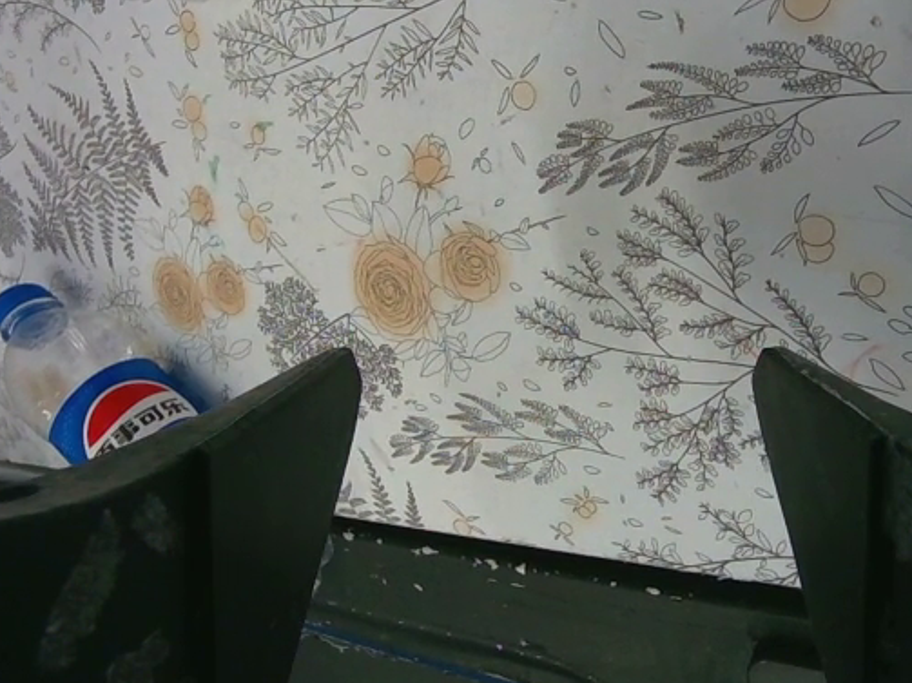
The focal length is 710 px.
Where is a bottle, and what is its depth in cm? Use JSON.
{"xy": [84, 384], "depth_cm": 33.8}
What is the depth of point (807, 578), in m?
0.119
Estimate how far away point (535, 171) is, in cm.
23.2
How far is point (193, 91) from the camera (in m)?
0.307
